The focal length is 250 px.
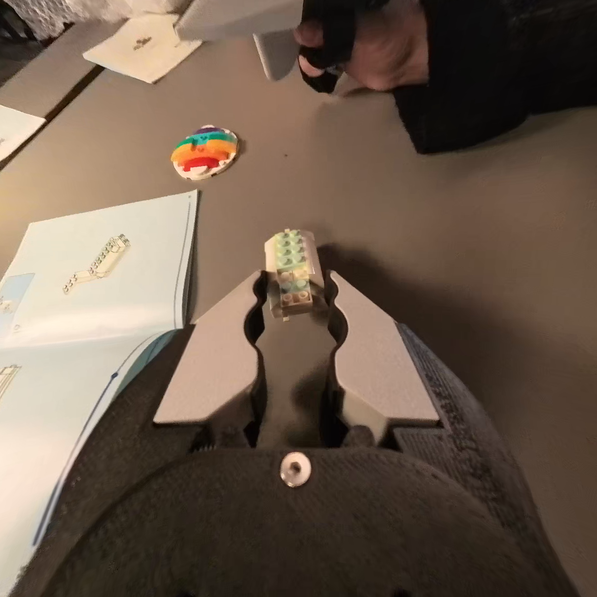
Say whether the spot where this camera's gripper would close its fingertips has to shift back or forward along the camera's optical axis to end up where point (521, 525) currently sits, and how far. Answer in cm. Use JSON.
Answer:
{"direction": "back", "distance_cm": 10.6}

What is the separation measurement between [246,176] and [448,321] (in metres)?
0.192

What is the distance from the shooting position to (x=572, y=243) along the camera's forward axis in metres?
0.149

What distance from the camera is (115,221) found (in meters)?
0.221

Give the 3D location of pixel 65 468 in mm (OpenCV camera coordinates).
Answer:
(-90, 66, 97)

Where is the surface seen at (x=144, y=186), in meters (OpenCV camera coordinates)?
(-0.144, -0.105, 0.234)

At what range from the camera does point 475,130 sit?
180 mm

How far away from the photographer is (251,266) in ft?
0.594

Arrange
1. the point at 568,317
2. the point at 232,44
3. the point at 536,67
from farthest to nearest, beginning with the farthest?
1. the point at 232,44
2. the point at 536,67
3. the point at 568,317

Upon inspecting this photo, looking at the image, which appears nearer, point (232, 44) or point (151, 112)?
point (151, 112)

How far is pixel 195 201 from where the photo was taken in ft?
0.700

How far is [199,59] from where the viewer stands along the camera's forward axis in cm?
30.8

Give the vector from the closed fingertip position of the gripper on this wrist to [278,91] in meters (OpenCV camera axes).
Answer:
(-0.021, -0.196, 0.103)

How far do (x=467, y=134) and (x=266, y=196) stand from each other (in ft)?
0.508

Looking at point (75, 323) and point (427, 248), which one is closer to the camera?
point (427, 248)

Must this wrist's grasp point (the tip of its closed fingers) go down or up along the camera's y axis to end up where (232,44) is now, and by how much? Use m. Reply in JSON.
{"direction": "up", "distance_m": 0.298}

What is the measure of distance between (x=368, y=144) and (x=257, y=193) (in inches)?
3.96

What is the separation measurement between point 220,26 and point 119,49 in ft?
1.235

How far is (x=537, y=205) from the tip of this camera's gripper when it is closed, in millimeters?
161

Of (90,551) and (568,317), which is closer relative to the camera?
(90,551)

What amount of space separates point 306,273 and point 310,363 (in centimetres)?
5.4

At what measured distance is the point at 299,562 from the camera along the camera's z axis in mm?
39

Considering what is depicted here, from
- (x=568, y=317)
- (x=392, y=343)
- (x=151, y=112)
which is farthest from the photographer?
(x=151, y=112)

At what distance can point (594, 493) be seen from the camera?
10.8cm

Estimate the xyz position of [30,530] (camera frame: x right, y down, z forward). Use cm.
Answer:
(-9.3, 8.0, 8.6)

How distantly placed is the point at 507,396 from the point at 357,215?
0.138 meters

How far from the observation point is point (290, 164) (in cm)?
21.4
